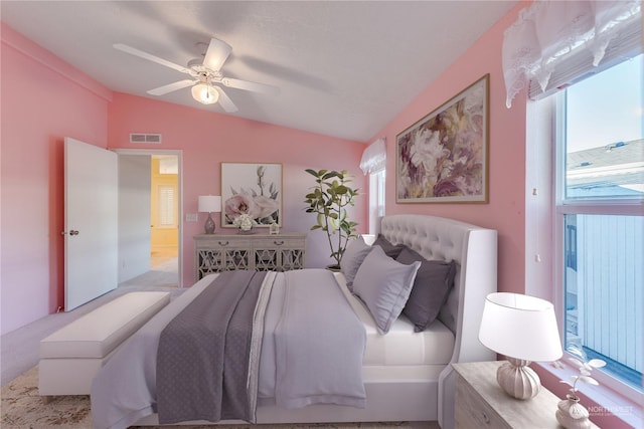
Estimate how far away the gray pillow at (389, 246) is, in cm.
240.8
